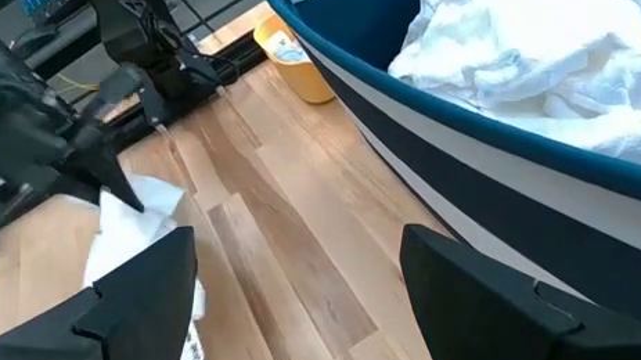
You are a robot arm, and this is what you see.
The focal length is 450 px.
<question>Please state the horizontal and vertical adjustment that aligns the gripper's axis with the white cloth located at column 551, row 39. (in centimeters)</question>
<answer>Right: 15.0 cm, up: 3.4 cm</answer>
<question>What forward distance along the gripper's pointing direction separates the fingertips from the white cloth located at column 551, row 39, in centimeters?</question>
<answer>Roughly 16.3 cm</answer>
